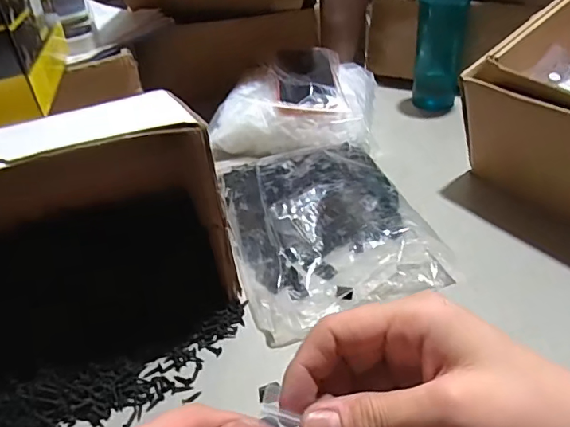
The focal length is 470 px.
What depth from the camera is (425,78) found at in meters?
0.671

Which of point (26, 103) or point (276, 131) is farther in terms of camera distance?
point (276, 131)

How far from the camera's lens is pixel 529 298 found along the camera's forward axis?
37.8 cm

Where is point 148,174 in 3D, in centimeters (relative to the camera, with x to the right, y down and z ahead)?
(-11.4, -3.2, 39.3)

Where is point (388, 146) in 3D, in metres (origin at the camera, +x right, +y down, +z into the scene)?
(0.133, -0.085, 0.601)

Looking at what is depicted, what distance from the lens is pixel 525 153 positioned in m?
0.452

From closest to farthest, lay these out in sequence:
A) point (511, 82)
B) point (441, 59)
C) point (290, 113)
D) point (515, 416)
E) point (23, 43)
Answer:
point (515, 416) < point (23, 43) < point (511, 82) < point (290, 113) < point (441, 59)

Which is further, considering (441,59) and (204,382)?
(441,59)

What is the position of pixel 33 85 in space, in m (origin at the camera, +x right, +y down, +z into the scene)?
(-0.206, -0.105, 0.385)

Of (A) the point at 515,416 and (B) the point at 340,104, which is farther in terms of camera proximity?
(B) the point at 340,104

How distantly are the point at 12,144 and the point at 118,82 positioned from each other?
0.269 metres

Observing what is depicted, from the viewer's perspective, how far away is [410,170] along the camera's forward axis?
1.820 feet

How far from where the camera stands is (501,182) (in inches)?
19.02

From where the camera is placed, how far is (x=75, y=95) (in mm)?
566

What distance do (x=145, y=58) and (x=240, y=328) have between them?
604 millimetres

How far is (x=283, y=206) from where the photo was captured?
1.412 ft

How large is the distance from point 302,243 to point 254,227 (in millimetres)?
70

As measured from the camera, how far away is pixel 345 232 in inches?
15.52

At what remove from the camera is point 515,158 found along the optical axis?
18.13 inches

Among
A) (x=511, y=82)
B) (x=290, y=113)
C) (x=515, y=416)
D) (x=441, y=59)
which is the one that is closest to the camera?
(x=515, y=416)

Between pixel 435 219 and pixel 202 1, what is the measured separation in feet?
1.416

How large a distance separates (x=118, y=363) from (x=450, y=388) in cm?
25.2

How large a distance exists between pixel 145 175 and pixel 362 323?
0.812 feet
